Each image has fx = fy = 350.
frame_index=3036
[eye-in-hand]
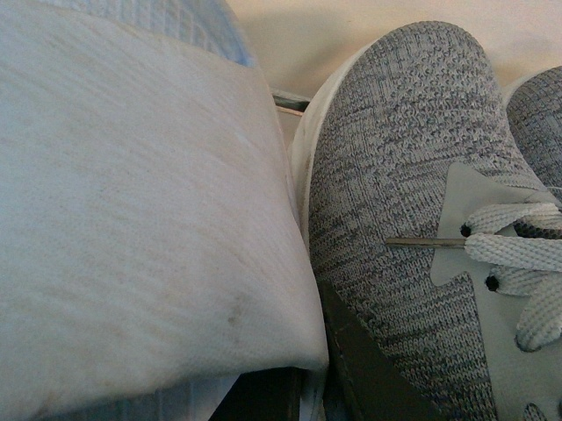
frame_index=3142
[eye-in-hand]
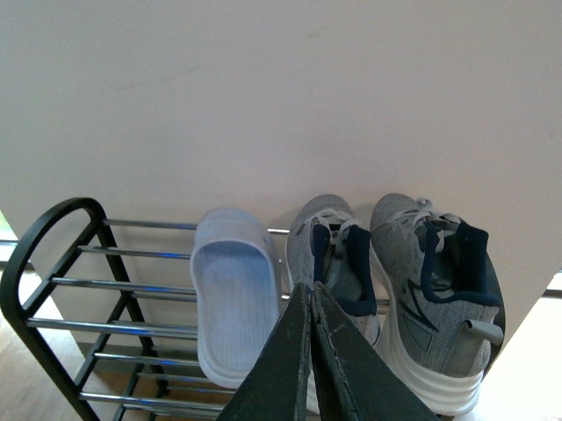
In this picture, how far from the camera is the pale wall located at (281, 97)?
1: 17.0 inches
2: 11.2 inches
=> 1
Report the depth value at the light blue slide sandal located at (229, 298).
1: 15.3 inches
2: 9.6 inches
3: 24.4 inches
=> 1
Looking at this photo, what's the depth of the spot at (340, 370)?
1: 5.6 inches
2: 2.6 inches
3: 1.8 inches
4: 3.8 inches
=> 2
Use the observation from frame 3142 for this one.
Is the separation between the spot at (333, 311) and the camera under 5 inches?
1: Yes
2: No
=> 1
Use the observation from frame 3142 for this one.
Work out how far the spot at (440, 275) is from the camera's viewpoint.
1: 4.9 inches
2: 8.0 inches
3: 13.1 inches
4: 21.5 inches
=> 3
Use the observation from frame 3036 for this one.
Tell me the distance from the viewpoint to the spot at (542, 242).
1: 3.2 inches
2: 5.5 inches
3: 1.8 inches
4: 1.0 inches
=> 1
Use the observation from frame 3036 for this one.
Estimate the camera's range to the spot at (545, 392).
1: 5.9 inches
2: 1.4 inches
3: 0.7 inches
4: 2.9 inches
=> 4
